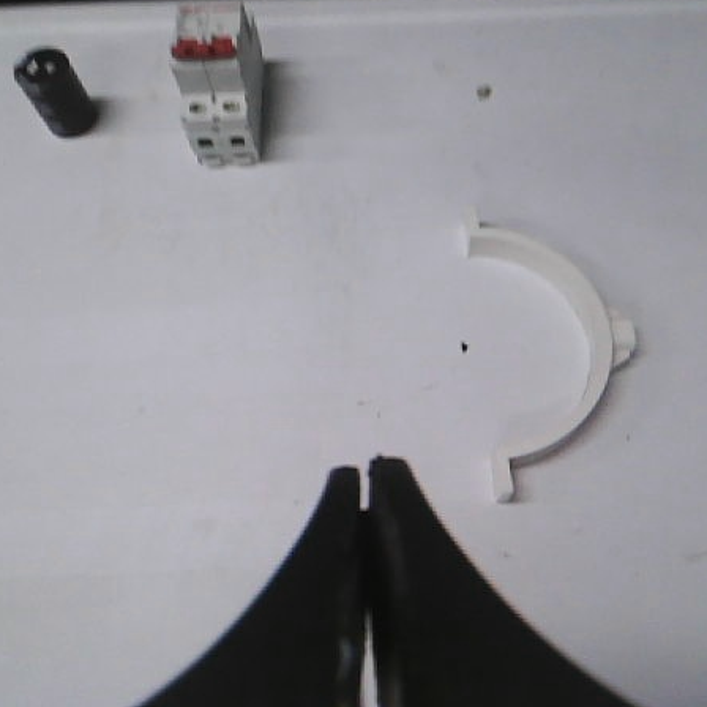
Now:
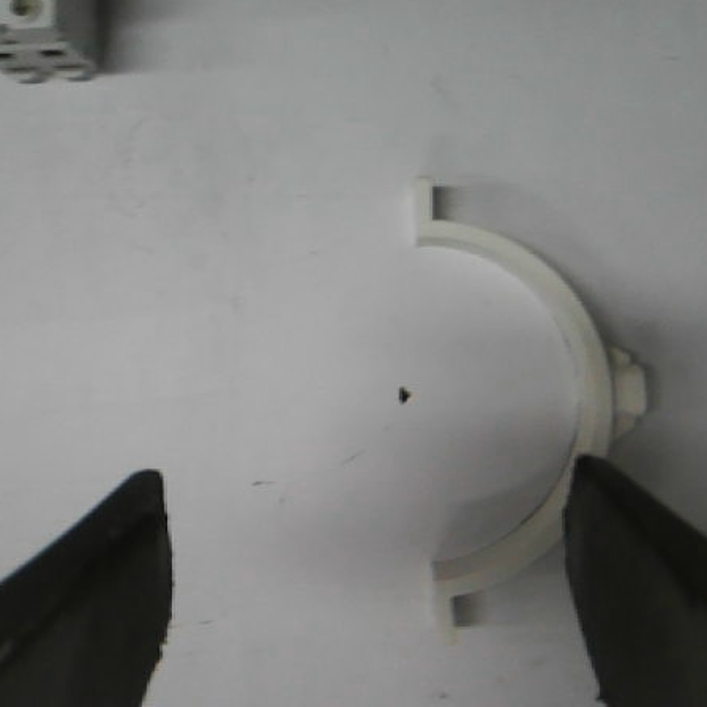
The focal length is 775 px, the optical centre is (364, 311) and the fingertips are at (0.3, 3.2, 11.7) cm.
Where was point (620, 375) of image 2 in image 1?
[615, 322]
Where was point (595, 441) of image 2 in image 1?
[601, 368]
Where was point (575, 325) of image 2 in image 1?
[581, 295]
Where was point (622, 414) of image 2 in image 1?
[619, 347]
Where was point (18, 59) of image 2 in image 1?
[214, 146]
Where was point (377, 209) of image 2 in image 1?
[440, 235]
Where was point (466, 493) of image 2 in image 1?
[512, 409]
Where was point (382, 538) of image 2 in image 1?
[453, 441]
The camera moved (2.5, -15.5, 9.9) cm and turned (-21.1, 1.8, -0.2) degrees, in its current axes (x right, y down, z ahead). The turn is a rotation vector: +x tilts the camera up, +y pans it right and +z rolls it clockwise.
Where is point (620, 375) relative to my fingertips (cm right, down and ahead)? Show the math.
Same point in image 1: (615, 322)
Lens distortion: small
Corrected for the turn = (615, 322) rotated by (21.1, -1.8, 0.2) degrees = (604, 27)
Shift in y = 27 - 375 = -348 px
Pixels from centre = 27 - 311 = -284 px
Depth = (focal length * move down - pixels from centre * move ahead) / shift = (775 * (-15.5) - (-284) * 9.9) / (-348) = (-12012.5 - (-2811.6)) / (-348) = -9200.9 / (-348) = 26.4 cm
Right of the camera = (x - centre x) * depth / focal length = (620 - 364) * 26.4 / 775 = 8.7 cm
Down from the camera = (y - centre y) * depth / focal length = (375 - 311) * 26.4 / 775 = 2.2 cm
Offset = (right, down, depth) - fingertips = (8.7, 2.2, 26.4) - (0.3, 3.2, 11.7) = (8.4, -1.0, 14.7) cm
Would the fingertips close on that exact spot? no
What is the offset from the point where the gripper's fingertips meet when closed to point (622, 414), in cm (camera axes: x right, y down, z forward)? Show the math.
Same point in image 1: (619, 347)
Lens distortion: small
Corrected for the turn = (619, 347) rotated by (21.1, -1.8, 0.2) degrees = (605, 55)
Shift in y = 55 - 414 = -359 px
Pixels from centre = 55 - 311 = -256 px
Depth = (focal length * move down - pixels from centre * move ahead) / shift = (775 * (-15.5) - (-256) * 9.9) / (-359) = (-12012.5 - (-2534.4)) / (-359) = -9478.1 / (-359) = 26.4 cm
Right of the camera = (x - centre x) * depth / focal length = (622 - 364) * 26.4 / 775 = 8.8 cm
Down from the camera = (y - centre y) * depth / focal length = (414 - 311) * 26.4 / 775 = 3.5 cm
Offset = (right, down, depth) - fingertips = (8.8, 3.5, 26.4) - (0.3, 3.2, 11.7) = (8.5, 0.3, 14.7) cm
Would the fingertips close on that exact spot? no
